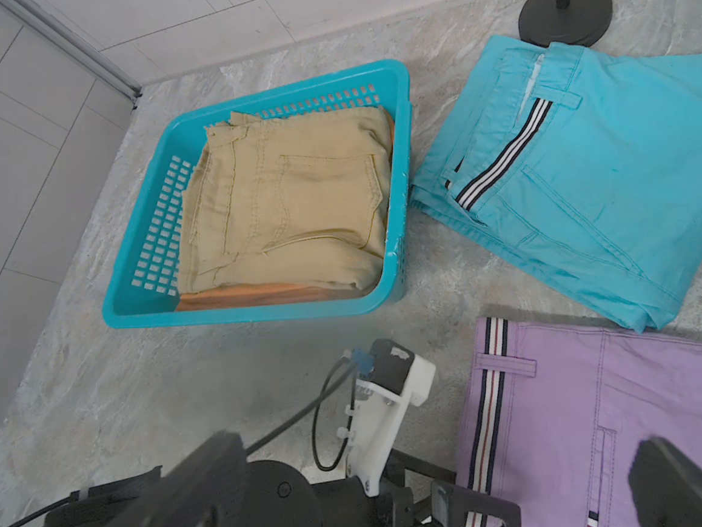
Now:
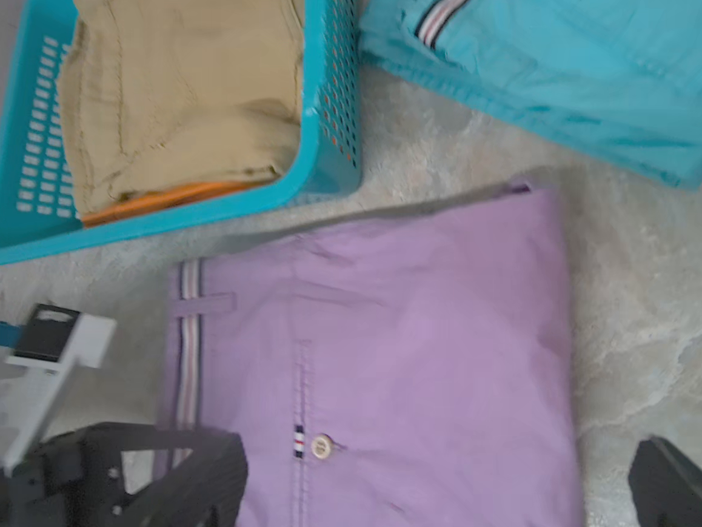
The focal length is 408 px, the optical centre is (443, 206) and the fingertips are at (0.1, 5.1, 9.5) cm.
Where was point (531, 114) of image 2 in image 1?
[533, 264]
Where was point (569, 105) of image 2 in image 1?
[558, 265]
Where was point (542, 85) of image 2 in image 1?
[541, 248]
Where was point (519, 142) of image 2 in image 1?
[523, 281]
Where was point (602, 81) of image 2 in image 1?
[580, 253]
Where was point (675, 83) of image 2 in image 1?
[625, 263]
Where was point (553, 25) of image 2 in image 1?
[550, 208]
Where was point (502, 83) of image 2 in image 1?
[514, 242]
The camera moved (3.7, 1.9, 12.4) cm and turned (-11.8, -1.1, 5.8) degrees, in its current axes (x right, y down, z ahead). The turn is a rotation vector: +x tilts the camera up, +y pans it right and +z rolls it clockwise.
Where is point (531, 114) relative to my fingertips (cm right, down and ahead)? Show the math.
Same point in image 1: (533, 264)
Lens distortion: small, but non-square pixels can throw off triangulation
Estimated depth ≈ 26.9 cm
Right of the camera ≈ 5.8 cm
Down from the camera ≈ -5.6 cm
From the fingertips = (right, down, depth) - fingertips = (5.8, -5.6, 26.9) - (0.1, 5.1, 9.5) = (5.7, -10.7, 17.4) cm
Between the fingers? no
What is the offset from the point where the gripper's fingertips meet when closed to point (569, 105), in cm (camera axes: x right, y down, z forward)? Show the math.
Same point in image 1: (558, 265)
Lens distortion: small, but non-square pixels can throw off triangulation
Estimated depth ≈ 24.1 cm
Right of the camera ≈ 7.5 cm
Down from the camera ≈ -5.5 cm
From the fingertips = (right, down, depth) - fingertips = (7.5, -5.5, 24.1) - (0.1, 5.1, 9.5) = (7.4, -10.6, 14.6) cm
Between the fingers? no
